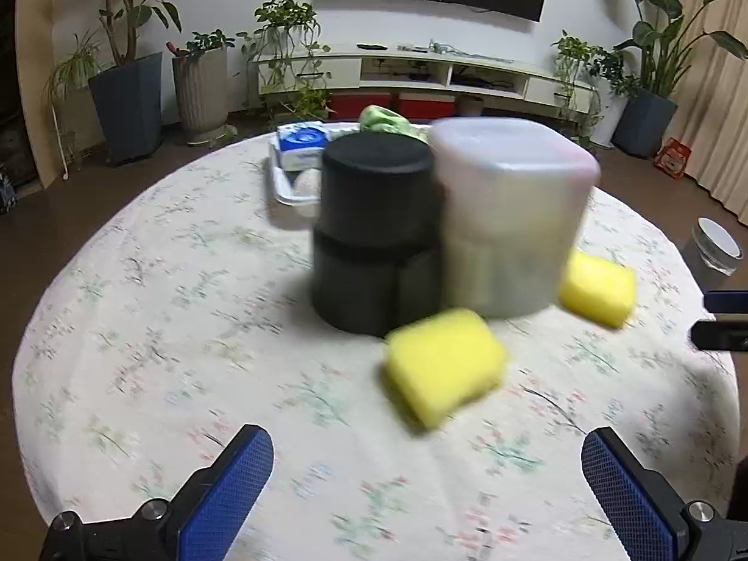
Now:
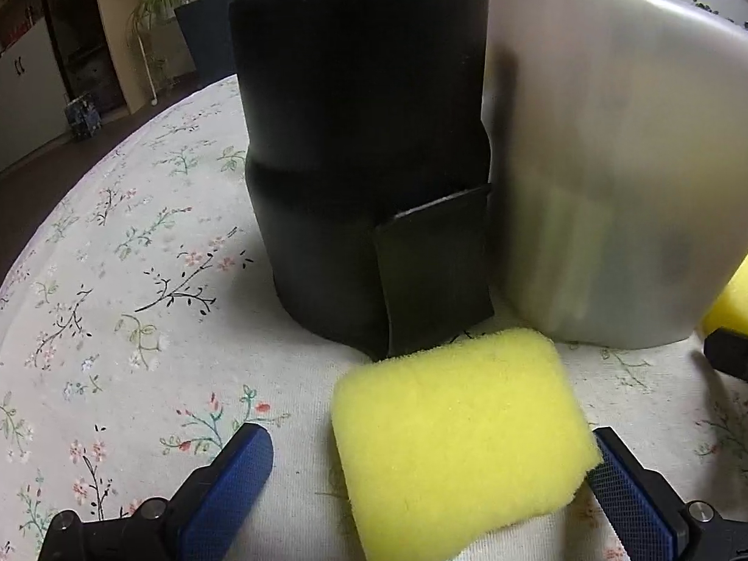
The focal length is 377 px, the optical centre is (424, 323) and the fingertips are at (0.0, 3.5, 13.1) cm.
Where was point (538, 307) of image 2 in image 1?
[463, 301]
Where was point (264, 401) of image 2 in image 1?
[336, 369]
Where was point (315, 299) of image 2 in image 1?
[356, 311]
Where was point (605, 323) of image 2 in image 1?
[499, 305]
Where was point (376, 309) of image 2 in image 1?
[388, 313]
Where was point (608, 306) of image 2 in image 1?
[498, 295]
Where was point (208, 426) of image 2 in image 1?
[306, 389]
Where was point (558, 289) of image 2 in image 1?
[473, 291]
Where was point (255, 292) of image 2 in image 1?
[306, 316]
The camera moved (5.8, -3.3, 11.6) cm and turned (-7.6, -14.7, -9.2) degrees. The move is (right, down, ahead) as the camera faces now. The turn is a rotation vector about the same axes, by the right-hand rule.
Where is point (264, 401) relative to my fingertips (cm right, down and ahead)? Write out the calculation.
Match in image 1: (336, 369)
Lens distortion: small
Corrected for the turn = (336, 369) rotated by (7.6, 14.7, 9.2) degrees = (432, 312)
Parallax in x = 432 - 264 = 168 px
Pixels from centre = 432 - 424 = 8 px
Depth = (focal length × move right - pixels from centre × move ahead) / parallax = (377 × 5.8 - 8 × 11.6) / 168 = (2186.6 - 92.8) / 168 = 2093.8 / 168 = 12.5 cm
Right of the camera ≈ -5.8 cm
Down from the camera ≈ 2.8 cm
From the fingertips = (right, down, depth) - fingertips = (-5.8, 2.8, 12.5) - (0.0, 3.5, 13.1) = (-5.8, -0.7, -0.6) cm
Between the fingers? no
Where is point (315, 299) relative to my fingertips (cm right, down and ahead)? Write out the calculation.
Match in image 1: (356, 311)
Lens distortion: small
Corrected for the turn = (356, 311) rotated by (7.6, 14.7, 9.2) degrees = (460, 258)
Parallax in x = 460 - 315 = 145 px
Pixels from centre = 460 - 424 = 36 px
Depth = (focal length × move right - pixels from centre × move ahead) / parallax = (377 × 5.8 - 36 × 11.6) / 145 = (2186.6 - 417.6) / 145 = 1769 / 145 = 12.2 cm
Right of the camera ≈ -3.7 cm
Down from the camera ≈ -0.8 cm
From the fingertips = (right, down, depth) - fingertips = (-3.7, -0.8, 12.2) - (0.0, 3.5, 13.1) = (-3.7, -4.3, -0.9) cm
Between the fingers? no
